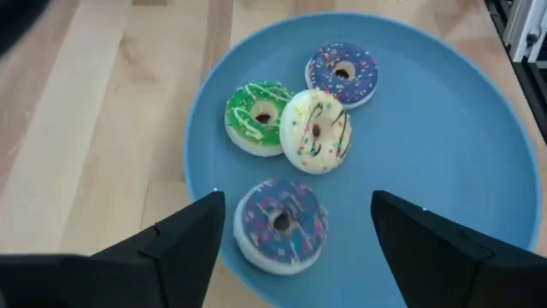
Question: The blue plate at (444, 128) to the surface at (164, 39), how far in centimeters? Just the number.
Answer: 21.9

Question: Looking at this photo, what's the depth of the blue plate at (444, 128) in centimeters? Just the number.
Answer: 18.3

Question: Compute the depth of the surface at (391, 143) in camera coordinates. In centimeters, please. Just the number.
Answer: 18.3

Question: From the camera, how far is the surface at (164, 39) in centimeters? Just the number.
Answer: 22.1

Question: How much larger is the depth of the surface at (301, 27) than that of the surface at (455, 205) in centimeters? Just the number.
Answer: 2.7

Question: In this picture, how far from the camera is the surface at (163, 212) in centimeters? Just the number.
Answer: 16.6

